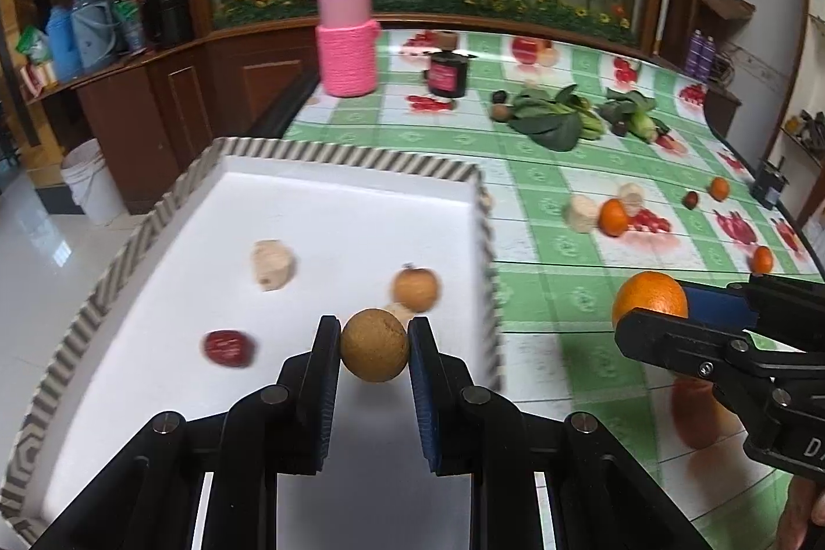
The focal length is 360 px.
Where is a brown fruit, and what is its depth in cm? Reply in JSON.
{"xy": [374, 345], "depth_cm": 10.8}
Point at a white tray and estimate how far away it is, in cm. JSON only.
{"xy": [374, 531], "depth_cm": 12.3}
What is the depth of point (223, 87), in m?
1.249
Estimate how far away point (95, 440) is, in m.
0.132
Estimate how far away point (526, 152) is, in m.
0.354
